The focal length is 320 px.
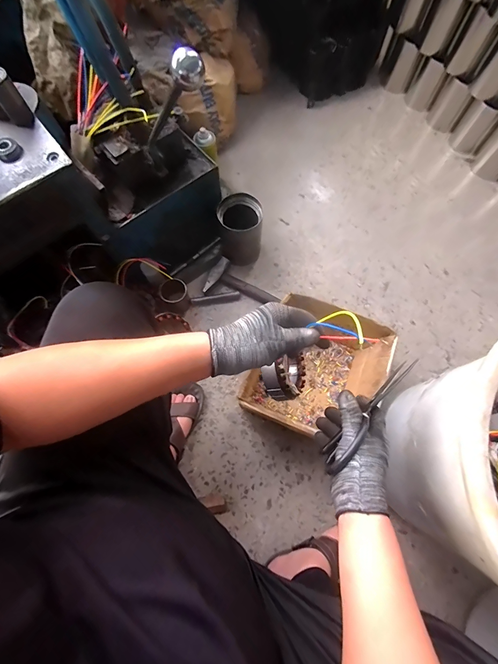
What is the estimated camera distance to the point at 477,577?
2.408 ft

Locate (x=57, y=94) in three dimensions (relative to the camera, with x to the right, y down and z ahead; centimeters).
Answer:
(-40.8, -50.7, 68.0)

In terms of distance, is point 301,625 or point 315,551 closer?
point 301,625

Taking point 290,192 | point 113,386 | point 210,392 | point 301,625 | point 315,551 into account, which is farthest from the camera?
point 290,192

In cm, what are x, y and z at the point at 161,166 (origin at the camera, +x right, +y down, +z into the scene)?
(-18.5, -35.0, 67.1)

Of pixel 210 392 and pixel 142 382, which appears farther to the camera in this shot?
pixel 210 392

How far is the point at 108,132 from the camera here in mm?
642

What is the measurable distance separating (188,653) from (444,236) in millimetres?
1197

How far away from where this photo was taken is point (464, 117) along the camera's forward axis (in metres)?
1.061

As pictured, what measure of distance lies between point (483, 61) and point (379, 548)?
1306 mm

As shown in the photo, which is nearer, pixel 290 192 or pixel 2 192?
pixel 2 192

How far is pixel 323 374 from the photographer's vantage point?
84.5 cm

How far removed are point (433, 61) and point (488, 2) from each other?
19.6 centimetres

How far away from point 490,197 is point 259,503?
4.080ft

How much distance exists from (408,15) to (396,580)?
1.504 meters

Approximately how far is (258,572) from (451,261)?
102.4cm

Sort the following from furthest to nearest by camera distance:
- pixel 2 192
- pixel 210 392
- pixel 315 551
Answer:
pixel 210 392 > pixel 315 551 > pixel 2 192

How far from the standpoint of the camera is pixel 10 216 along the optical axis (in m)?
0.524

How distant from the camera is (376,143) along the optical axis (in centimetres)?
115.6

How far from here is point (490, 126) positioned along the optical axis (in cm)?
100.5

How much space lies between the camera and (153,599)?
0.879ft

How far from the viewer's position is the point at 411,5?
3.309ft

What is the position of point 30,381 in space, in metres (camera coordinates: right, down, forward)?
(-0.218, 0.050, 0.318)
